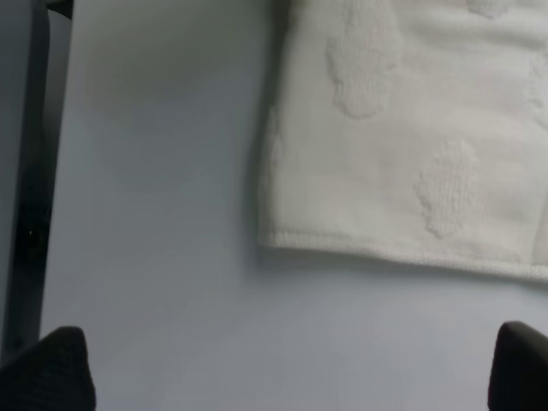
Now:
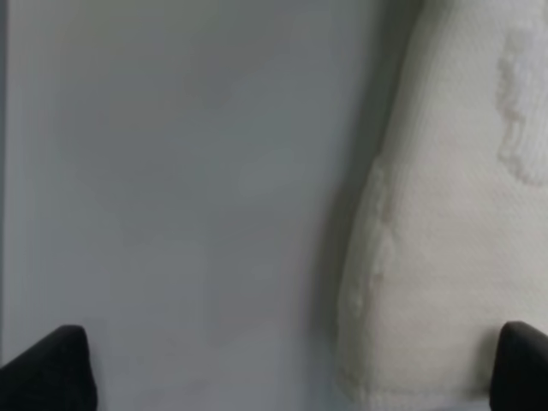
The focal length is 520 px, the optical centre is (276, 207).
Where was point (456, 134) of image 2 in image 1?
[310, 90]
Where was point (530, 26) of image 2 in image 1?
[340, 36]
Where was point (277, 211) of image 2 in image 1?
[221, 146]
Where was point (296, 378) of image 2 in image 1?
[236, 253]
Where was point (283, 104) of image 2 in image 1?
[222, 85]
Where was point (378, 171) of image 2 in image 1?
[272, 111]
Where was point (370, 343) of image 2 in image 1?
[273, 204]
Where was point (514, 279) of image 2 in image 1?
[351, 171]
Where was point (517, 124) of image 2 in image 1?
[341, 85]
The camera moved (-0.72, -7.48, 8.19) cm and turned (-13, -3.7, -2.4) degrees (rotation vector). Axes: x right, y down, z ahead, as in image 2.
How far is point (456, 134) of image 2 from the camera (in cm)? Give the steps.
Match in image 1: (310, 90)
Lens distortion: small
With the camera's turn undone = (310, 90) rotated by (13, 3.7, 2.4) degrees = (356, -42)
Parallax in y = -42 - 134 = -176 px
Pixels from centre = -42 - 207 = -249 px
Depth = (focal length * move down - pixels from centre * move ahead) / parallax = (520 * (-7.48) - (-249) * 8.19) / (-176) = (-3889.6 - (-2039.31)) / (-176) = -1850.29 / (-176) = 10.5 cm
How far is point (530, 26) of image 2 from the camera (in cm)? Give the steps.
Match in image 1: (340, 36)
Lens distortion: small
With the camera's turn undone = (340, 36) rotated by (13, 3.7, 2.4) degrees = (394, -107)
Parallax in x = 394 - 530 = -136 px
Pixels from centre = 394 - 276 = 118 px
Depth = (focal length * move right - pixels from centre * move ahead) / parallax = (520 * (-0.72) - 118 * 8.19) / (-136) = (-374.4 - 966.42) / (-136) = -1340.82 / (-136) = 9.9 cm
